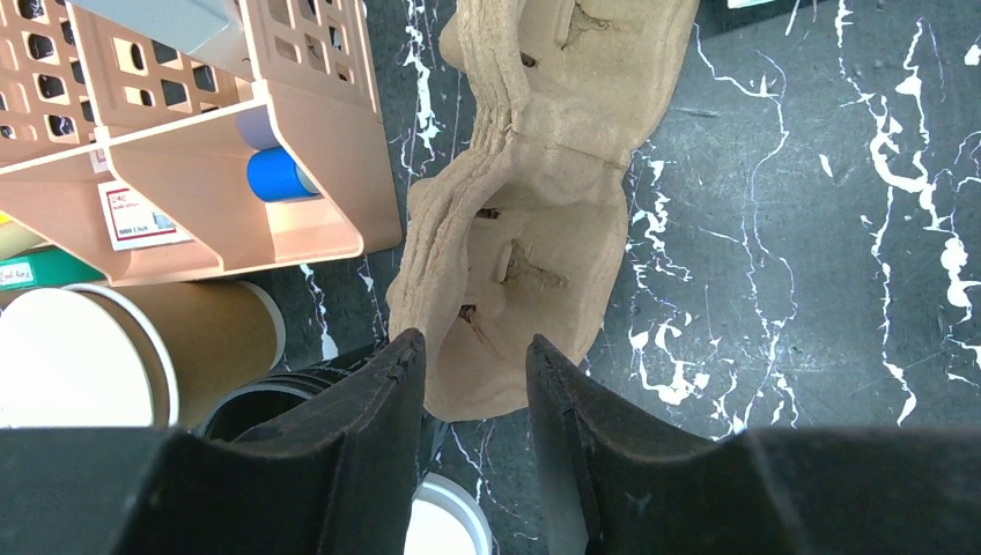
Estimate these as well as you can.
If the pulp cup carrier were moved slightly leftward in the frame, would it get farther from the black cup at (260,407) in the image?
no

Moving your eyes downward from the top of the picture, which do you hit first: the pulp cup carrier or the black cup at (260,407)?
the pulp cup carrier

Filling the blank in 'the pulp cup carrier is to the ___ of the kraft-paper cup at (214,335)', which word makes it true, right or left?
right

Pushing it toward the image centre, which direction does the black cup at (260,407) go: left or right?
right

